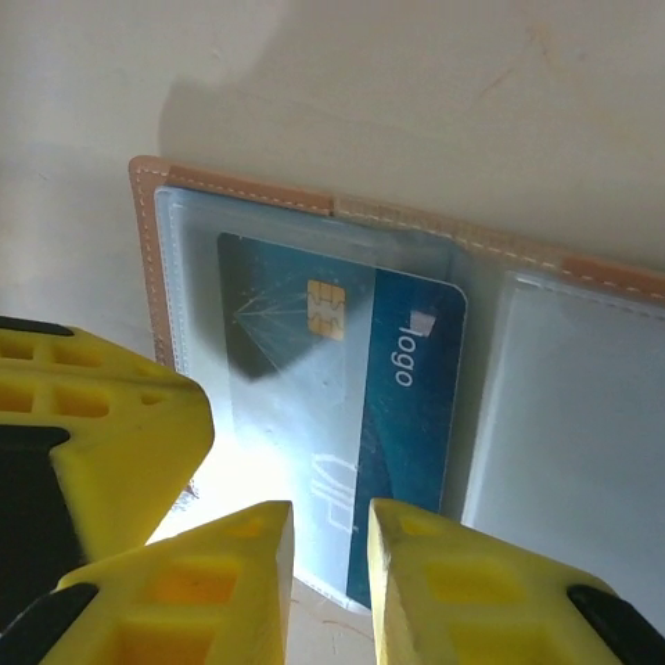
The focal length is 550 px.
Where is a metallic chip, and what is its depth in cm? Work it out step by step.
Position in the image: (324, 309)
Edge pixels: (326, 283), (326, 337)
Apparent span = 337 - 283 = 54 px
Physical span ≈ 1.1 cm
Distance from the camera = focal length * physical span / apparent span = 550 * 1.1 / 54 = 11.2 cm
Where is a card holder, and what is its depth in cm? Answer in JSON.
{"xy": [245, 184], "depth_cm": 11.7}
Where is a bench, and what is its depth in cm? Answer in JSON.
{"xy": [466, 97], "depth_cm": 8.5}
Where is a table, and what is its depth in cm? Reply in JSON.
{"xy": [438, 83], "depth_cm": 8.6}
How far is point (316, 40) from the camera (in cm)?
9.6
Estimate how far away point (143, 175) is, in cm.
13.6
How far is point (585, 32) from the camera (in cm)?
7.2
